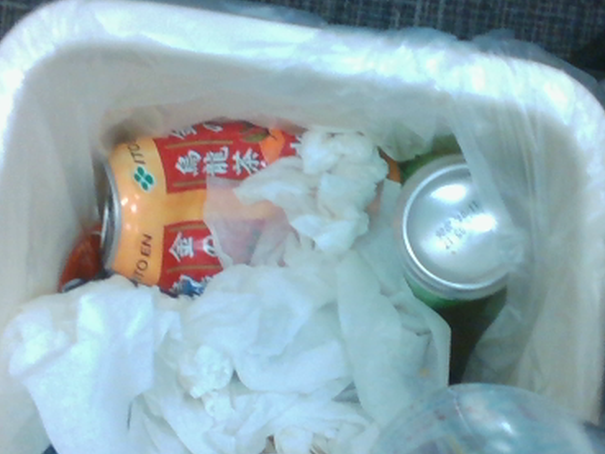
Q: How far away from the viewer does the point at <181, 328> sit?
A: 16.6 inches
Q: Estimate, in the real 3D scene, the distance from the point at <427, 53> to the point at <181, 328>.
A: 6.1 inches
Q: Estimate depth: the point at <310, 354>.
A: 16.9 inches
